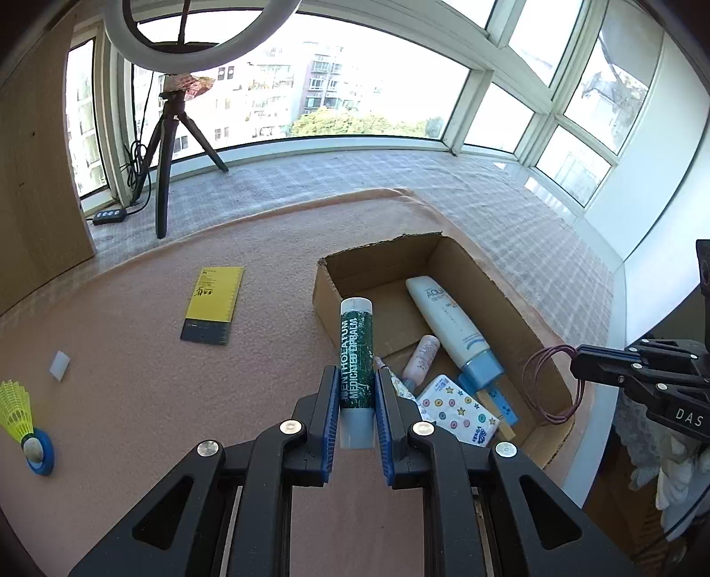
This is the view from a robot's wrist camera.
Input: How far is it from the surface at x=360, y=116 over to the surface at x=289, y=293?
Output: Estimated: 525 millimetres.
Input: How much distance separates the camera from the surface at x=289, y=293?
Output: Its depth is about 284 millimetres.
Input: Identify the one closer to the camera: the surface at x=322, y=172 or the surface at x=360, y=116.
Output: the surface at x=322, y=172
